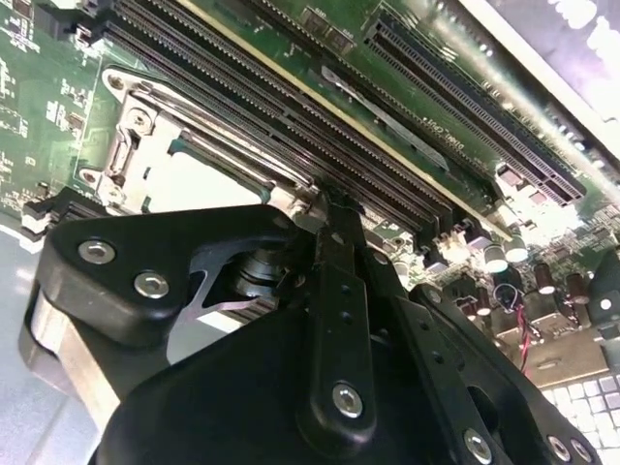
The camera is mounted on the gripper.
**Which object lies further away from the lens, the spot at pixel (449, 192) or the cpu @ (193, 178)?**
Between the spot at pixel (449, 192) and the cpu @ (193, 178), the object deeper in the scene is the cpu @ (193, 178).

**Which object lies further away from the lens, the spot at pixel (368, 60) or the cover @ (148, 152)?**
Between the spot at pixel (368, 60) and the cover @ (148, 152), the object deeper in the scene is the cover @ (148, 152).

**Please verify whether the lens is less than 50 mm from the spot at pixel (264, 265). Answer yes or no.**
no

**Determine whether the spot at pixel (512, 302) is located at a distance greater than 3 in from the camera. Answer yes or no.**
yes

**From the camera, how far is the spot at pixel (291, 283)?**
Looking through the camera, the spot at pixel (291, 283) is about 11.1 cm away.

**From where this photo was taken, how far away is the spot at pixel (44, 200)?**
The camera is separated from the spot at pixel (44, 200) by 17.3 cm.

